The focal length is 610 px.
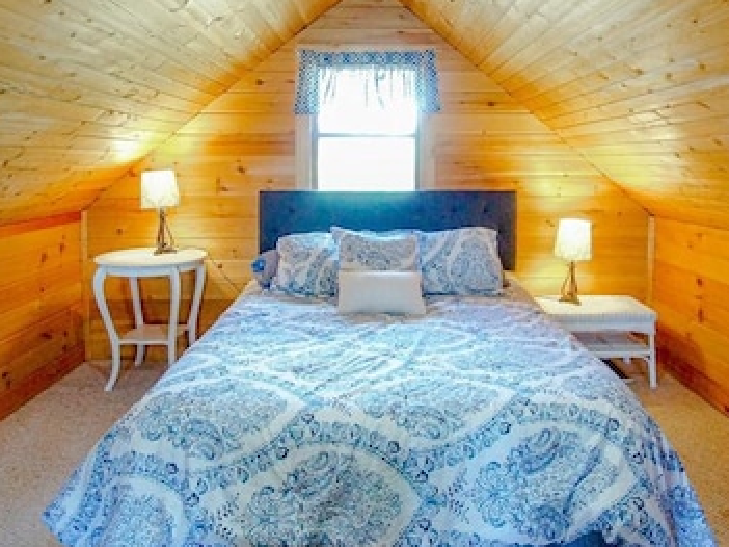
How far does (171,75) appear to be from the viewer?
2799 mm

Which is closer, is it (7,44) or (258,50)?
(7,44)

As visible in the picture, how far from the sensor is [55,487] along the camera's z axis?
2566 mm

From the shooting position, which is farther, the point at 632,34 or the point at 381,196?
the point at 381,196

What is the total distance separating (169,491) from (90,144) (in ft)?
6.02

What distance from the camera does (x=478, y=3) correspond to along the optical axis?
265cm

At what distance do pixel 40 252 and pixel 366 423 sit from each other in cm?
254

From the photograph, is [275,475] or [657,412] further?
[657,412]

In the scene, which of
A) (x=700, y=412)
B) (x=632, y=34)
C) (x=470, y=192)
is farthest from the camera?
(x=470, y=192)

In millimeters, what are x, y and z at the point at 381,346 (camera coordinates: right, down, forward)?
(65, 263, 2337)

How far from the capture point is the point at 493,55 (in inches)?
127

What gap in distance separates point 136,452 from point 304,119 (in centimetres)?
248

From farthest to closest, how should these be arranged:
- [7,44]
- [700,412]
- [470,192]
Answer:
[470,192]
[700,412]
[7,44]

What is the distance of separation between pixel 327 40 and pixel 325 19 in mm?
130

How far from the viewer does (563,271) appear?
3.92 m

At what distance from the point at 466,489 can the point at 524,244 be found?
7.73 feet

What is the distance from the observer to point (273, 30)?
327cm

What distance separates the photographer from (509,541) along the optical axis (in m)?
1.77

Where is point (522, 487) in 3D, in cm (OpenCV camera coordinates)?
(44, 59, 177)

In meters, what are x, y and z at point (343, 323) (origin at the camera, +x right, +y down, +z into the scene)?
(-0.09, 0.20, 2.67)

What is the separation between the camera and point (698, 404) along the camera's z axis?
130 inches

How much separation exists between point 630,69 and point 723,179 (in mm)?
686

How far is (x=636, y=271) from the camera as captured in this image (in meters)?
3.92
